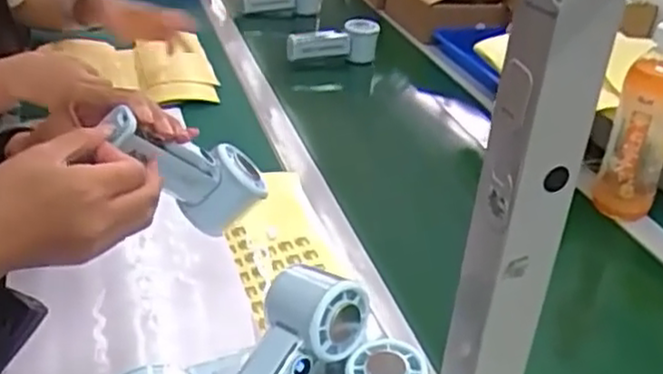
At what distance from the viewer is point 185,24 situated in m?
1.101

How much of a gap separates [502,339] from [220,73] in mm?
771

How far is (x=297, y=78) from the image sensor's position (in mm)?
1246

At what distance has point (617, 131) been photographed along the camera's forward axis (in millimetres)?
799

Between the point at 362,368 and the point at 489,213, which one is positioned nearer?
the point at 489,213

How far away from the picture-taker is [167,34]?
111.1cm

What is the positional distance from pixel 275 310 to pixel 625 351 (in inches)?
26.52

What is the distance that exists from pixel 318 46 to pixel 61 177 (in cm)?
79.7

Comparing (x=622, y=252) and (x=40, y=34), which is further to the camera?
(x=40, y=34)

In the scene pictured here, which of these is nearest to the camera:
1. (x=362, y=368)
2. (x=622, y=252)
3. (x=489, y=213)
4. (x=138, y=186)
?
(x=489, y=213)

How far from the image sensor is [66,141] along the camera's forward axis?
0.468m

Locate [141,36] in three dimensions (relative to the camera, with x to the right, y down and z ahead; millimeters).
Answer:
(-297, -234, 1120)

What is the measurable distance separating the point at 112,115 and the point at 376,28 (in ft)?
2.590

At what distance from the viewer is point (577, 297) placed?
3.242ft

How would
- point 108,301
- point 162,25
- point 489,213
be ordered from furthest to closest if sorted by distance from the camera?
point 162,25 > point 108,301 > point 489,213

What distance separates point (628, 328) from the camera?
38.61 inches

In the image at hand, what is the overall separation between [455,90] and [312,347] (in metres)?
1.006

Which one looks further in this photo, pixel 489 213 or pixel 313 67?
pixel 313 67

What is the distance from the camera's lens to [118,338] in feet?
1.966

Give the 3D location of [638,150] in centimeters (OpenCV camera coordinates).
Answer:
(33.7, -4.1, 78.5)

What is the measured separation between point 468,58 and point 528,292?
940 millimetres

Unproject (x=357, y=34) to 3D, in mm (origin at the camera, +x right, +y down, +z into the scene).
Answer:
(45, -259, 1215)

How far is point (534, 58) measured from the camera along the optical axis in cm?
35.1
